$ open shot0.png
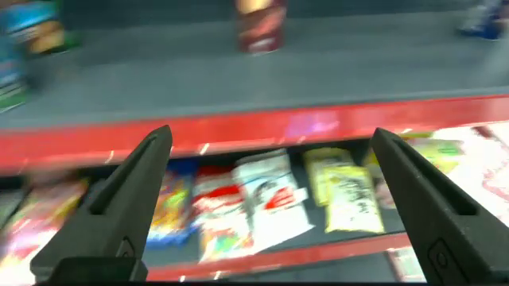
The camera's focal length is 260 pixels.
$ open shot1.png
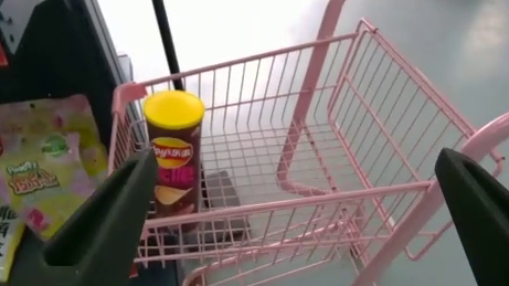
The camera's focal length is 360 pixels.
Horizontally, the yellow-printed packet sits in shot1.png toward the left.
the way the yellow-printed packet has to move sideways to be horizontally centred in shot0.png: left.
